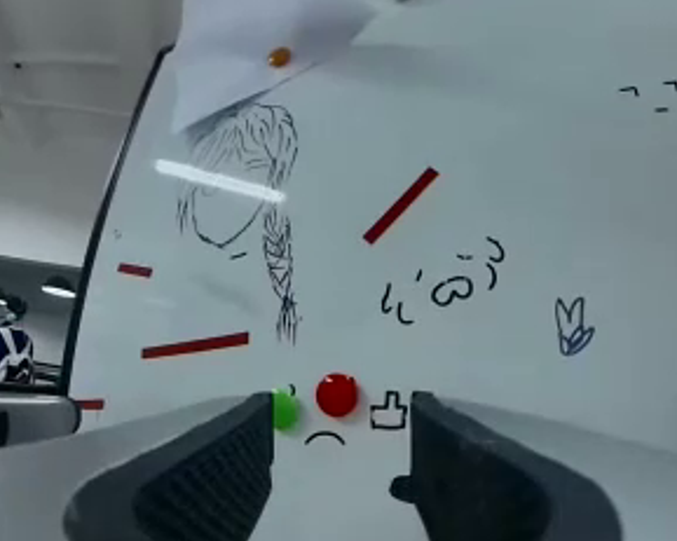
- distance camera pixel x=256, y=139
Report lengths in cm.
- Its depth is about 35.9 centimetres.
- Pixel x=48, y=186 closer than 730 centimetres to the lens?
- yes
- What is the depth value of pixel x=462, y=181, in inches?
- Roughly 10.3 inches from the viewpoint.
